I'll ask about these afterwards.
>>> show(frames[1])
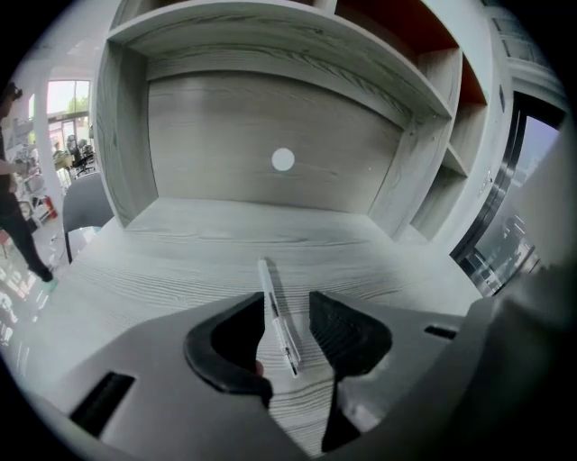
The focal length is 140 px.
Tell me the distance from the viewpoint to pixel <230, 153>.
Approximately 0.253 m

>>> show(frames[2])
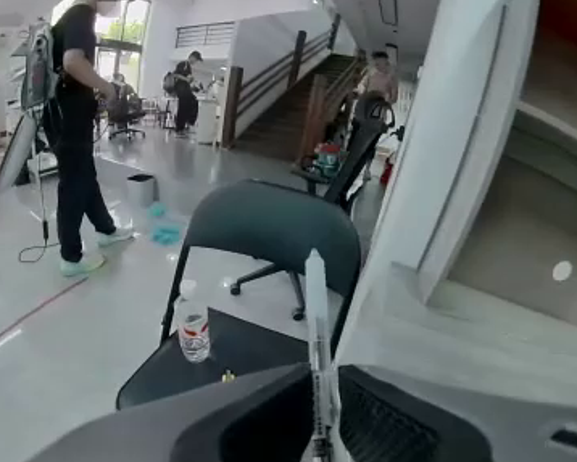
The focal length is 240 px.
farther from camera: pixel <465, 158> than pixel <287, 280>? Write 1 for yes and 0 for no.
0

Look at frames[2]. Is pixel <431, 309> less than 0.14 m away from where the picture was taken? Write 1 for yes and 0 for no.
0

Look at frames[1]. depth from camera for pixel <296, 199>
Approximately 0.343 m

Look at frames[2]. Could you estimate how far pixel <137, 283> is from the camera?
Approximately 1.311 m

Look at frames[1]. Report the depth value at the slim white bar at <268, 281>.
Approximately 0.168 m

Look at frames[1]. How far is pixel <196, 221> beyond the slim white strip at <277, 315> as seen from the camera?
Approximately 0.095 m

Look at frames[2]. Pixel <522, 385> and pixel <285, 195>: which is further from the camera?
Pixel <285, 195>

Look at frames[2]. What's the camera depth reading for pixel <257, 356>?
Approximately 0.594 m

